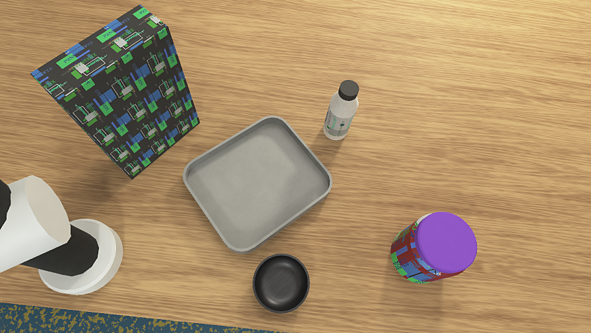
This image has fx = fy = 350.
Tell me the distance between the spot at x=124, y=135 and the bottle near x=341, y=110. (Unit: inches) 12.8 inches
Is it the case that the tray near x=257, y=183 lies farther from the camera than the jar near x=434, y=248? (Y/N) Y
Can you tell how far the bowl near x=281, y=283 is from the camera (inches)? 21.1 inches
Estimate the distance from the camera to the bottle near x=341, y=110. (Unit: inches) 22.2 inches
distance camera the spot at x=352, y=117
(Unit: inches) 23.2 inches
